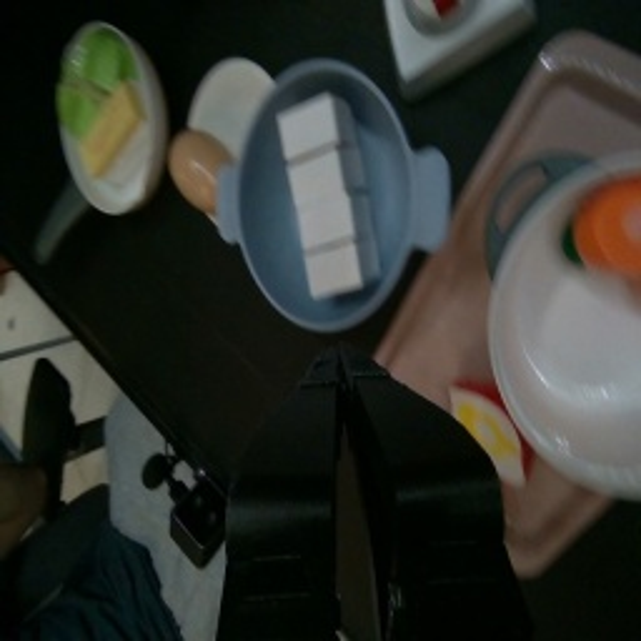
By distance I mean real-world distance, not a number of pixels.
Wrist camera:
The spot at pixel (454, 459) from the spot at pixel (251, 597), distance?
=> Approximately 4 cm.
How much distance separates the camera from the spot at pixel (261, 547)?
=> Approximately 7 cm.
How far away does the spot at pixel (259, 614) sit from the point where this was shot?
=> Approximately 7 cm.
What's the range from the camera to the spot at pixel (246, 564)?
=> Approximately 7 cm.
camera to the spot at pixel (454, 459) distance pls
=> Approximately 8 cm.
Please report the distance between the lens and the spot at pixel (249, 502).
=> Approximately 7 cm.
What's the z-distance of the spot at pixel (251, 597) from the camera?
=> Approximately 7 cm.
